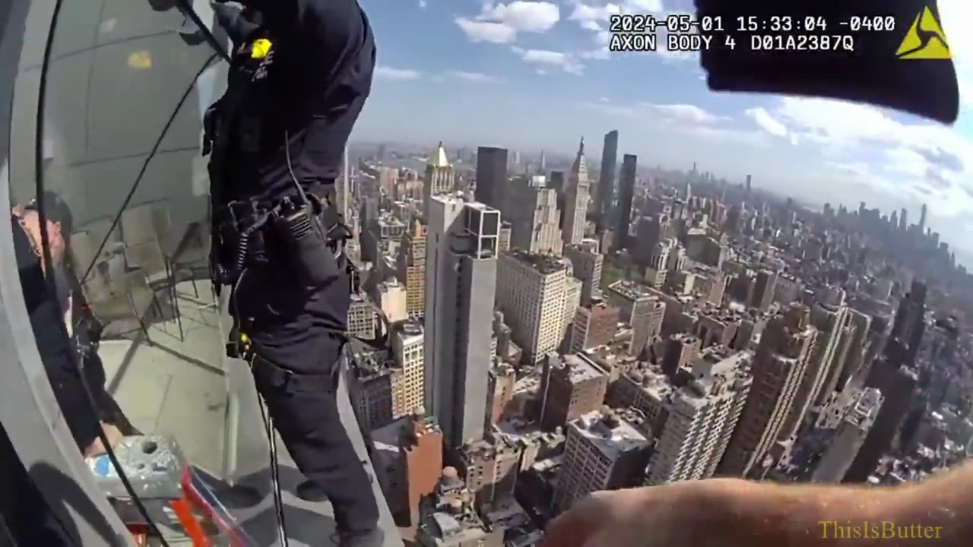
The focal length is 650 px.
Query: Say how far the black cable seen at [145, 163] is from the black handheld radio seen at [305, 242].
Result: 0.81 m.
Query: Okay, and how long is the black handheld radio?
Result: 0.24 m.
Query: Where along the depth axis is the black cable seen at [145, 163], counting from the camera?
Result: 2.09 m.
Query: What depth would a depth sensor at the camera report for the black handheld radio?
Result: 1.66 m.
